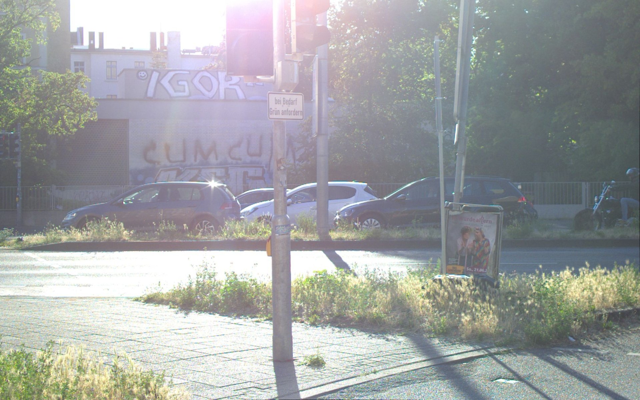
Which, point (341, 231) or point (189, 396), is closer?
point (189, 396)

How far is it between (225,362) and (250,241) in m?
13.3

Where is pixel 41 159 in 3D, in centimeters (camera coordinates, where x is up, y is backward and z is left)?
(129, -4022, 974)

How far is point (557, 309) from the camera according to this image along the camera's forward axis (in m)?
11.6

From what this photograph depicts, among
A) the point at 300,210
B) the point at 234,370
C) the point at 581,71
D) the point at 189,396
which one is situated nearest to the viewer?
the point at 189,396

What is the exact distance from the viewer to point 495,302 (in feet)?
39.2

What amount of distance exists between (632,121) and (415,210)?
55.1 feet

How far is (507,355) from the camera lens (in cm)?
1007

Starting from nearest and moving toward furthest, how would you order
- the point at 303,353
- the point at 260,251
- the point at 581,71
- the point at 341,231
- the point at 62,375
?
the point at 62,375 < the point at 303,353 < the point at 260,251 < the point at 341,231 < the point at 581,71

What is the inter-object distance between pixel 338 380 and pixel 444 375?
2.97ft

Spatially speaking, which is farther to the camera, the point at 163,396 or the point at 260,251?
the point at 260,251

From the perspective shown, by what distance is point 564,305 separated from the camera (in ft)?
38.7

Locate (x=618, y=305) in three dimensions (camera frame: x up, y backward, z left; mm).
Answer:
(-1170, -12236, -3217)

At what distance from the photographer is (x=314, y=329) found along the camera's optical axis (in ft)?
38.1

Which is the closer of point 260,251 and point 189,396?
point 189,396

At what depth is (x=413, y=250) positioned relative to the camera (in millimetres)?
22313

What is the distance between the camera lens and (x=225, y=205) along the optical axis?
86.1ft

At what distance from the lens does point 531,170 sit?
48.4m

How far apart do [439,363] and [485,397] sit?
57.8 inches

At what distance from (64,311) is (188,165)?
3697cm

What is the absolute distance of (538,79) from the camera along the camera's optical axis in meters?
53.2

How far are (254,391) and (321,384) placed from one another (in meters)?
0.57

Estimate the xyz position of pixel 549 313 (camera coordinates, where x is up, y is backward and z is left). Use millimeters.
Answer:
(-1184, -11548, -2344)
